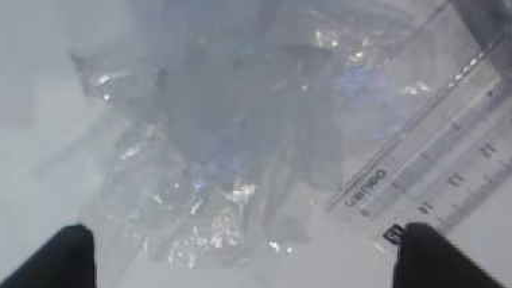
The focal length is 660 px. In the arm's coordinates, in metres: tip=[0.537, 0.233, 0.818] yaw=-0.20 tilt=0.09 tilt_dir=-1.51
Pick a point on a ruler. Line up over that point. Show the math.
Ruler: pixel (468, 137)
Going straight down, the gripper lands at: (240, 133)
Error right in the picture: about 0.058 m
Error up in the picture: about -0.003 m
Picture right, in the arm's axes = (cos(yaw), sin(yaw)) = (cos(-0.20), sin(-0.20)) = (0.980, -0.199)
Picture up, in the arm's axes = (-sin(yaw), cos(yaw)) = (0.199, 0.980)
Move = error right * picture right + error up * picture up = 0.058 * (0.980, -0.199) + (-0.003) * (0.199, 0.980) = (0.056, -0.014) m
Goal = tip + move = (0.537, 0.233) + (0.056, -0.014) = (0.593, 0.219) m
Length of the move = sqrt(0.056^2 + (-0.014)^2) = 0.058 m
Lined up already (within 0.02 m)? 0.058 >= 0.02, so no
